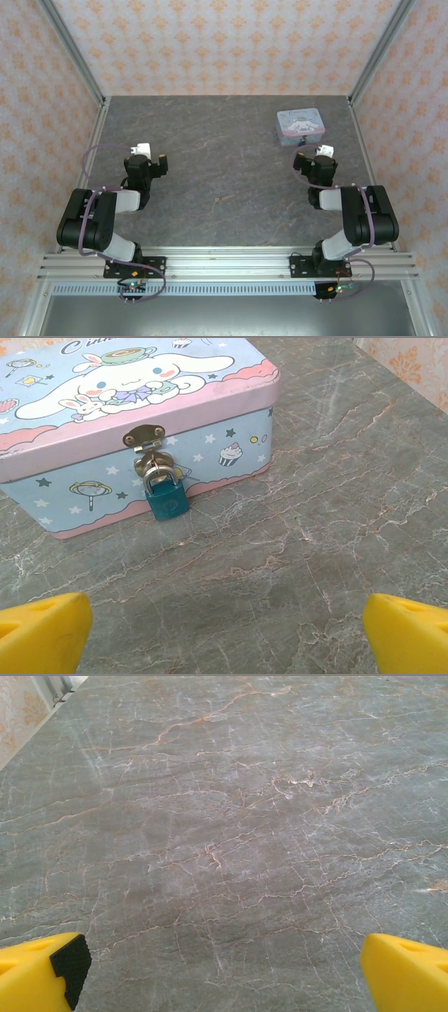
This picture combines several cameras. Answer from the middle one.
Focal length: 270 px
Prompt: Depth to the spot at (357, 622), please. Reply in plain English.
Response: The spot at (357, 622) sits about 0.142 m away.

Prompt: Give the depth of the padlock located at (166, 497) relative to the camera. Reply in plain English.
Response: Approximately 0.175 m.

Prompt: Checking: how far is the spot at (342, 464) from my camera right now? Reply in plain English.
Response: Approximately 0.213 m.

